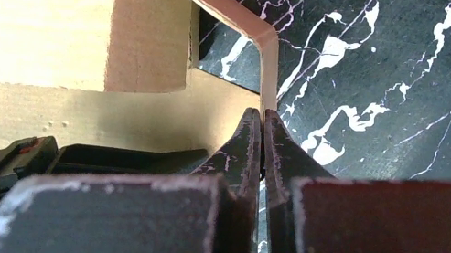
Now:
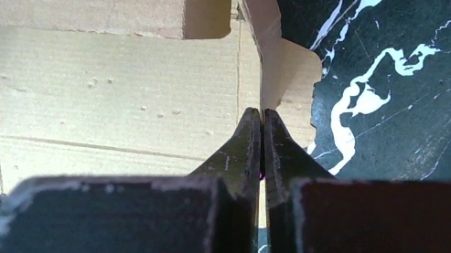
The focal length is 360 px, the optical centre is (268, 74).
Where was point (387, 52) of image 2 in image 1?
[342, 109]
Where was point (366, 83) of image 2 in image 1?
[322, 137]
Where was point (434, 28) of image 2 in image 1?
[383, 89]
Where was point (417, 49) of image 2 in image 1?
[369, 108]
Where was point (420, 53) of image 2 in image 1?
[371, 111]
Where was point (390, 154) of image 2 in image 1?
hidden
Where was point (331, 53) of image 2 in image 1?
[291, 108]
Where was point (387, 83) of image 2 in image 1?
[341, 137]
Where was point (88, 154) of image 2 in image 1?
hidden
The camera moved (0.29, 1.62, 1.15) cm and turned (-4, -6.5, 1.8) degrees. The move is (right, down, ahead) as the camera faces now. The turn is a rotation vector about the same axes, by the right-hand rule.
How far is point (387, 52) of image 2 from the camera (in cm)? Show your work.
In image 1: (342, 109)
Lens distortion: small
Corrected for the turn = (342, 109) rotated by (4, 6.5, -1.8) degrees = (386, 81)
Disparity in y = 81 - 52 = 29 px
Pixels from centre = 81 - 74 = 7 px
Depth = (focal length · move down - pixels from centre · move ahead) / disparity = (360 · 1.62 - 7 · 1.15) / 29 = (583.2 - 8.05) / 29 = 575.15 / 29 = 19.8 cm
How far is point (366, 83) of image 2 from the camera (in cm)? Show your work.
In image 1: (322, 137)
Lens distortion: small
Corrected for the turn = (322, 137) rotated by (4, 6.5, -1.8) degrees = (366, 110)
Disparity in y = 110 - 83 = 27 px
Pixels from centre = 110 - 74 = 36 px
Depth = (focal length · move down - pixels from centre · move ahead) / disparity = (360 · 1.62 - 36 · 1.15) / 27 = (583.2 - 41.4) / 27 = 541.8 / 27 = 20.1 cm
